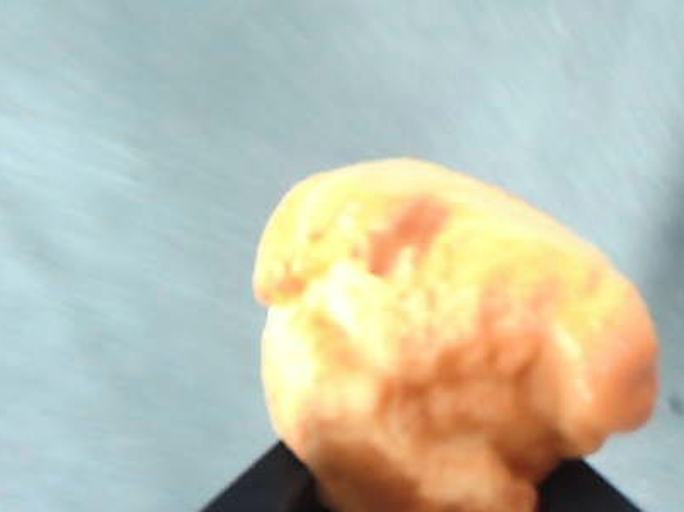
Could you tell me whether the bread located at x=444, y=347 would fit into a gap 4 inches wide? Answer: yes
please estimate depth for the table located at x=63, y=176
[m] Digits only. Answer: 0.330
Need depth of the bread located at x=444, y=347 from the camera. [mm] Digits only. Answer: 85
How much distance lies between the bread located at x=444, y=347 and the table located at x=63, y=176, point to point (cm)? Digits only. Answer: 29.2
